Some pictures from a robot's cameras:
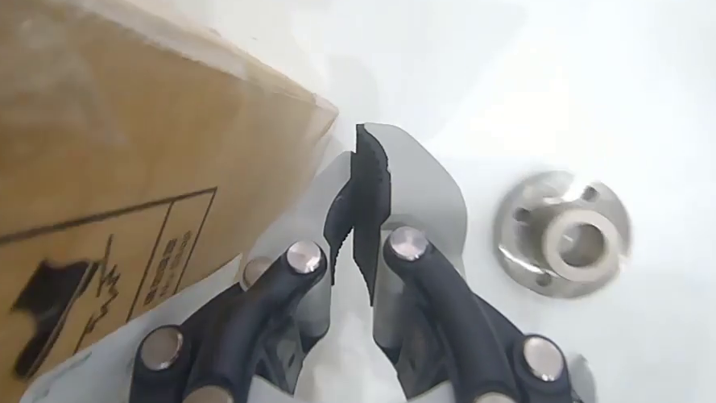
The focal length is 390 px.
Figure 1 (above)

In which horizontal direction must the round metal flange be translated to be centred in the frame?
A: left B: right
A
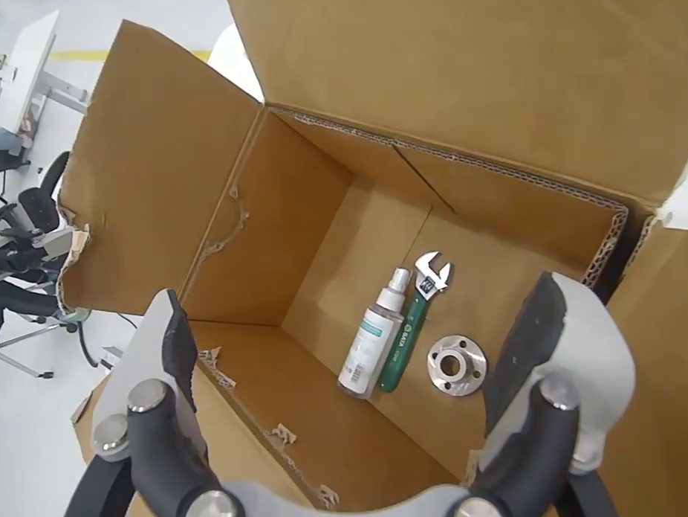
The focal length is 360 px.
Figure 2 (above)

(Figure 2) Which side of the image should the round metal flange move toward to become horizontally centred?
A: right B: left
B
